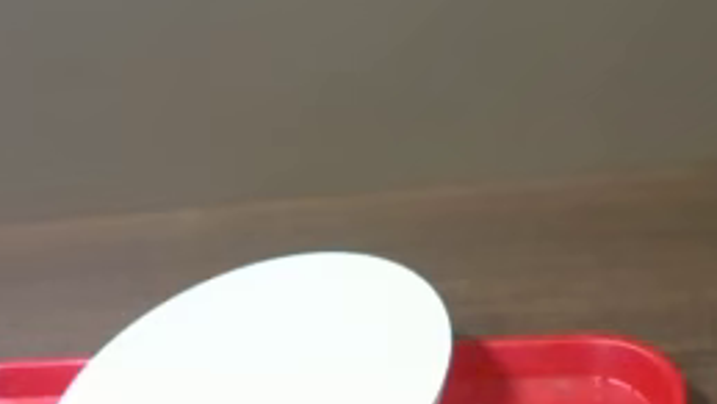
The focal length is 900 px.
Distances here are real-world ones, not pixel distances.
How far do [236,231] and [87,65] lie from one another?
0.534ft

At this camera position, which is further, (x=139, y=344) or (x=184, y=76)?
(x=184, y=76)

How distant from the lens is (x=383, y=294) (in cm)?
46.0

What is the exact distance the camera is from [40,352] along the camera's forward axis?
0.577m

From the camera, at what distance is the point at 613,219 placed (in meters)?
0.549

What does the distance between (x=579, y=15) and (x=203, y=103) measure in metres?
0.282

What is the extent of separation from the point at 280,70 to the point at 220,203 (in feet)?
0.414

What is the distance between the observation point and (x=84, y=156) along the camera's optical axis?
0.741 metres

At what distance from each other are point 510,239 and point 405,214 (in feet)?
0.318

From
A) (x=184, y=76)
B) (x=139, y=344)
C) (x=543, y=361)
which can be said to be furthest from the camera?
(x=184, y=76)

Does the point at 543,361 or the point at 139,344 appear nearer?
the point at 543,361

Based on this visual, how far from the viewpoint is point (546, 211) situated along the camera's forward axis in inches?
22.87

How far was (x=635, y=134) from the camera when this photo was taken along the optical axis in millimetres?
594

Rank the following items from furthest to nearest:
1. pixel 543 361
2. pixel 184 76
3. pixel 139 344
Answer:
pixel 184 76
pixel 139 344
pixel 543 361

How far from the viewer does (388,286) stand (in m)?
0.460

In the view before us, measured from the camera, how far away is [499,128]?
0.624 metres

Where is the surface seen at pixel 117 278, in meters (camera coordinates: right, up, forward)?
(-0.156, -0.051, 0.652)

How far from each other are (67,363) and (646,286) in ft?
1.021

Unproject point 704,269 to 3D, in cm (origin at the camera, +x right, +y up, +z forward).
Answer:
(18.9, -3.8, 46.8)

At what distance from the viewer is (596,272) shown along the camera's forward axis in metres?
0.495

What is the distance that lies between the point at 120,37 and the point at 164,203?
13.2 centimetres

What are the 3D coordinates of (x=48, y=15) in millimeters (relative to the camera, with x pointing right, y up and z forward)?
(-211, 132, 692)
